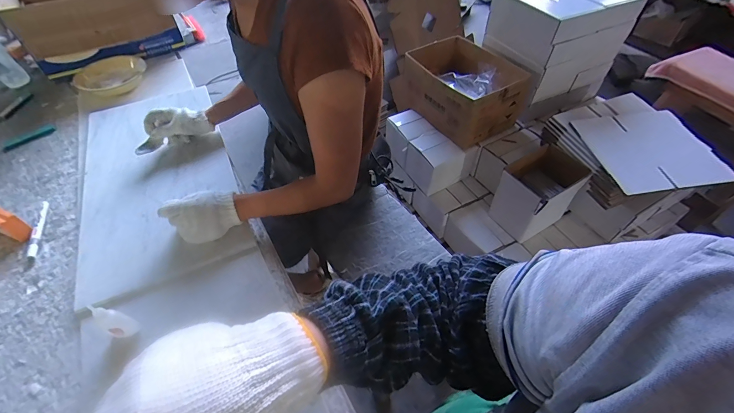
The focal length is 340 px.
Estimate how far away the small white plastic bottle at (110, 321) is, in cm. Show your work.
Opposite edges: (87, 307), (137, 332)
Real size ≈ 8.7 cm
Apparent size = √((137 - 87)² + (332 - 307)²) = 56 px
Depth = focal length × real size / apparent size = 340 × 8.7 / 56 = 52.8 cm
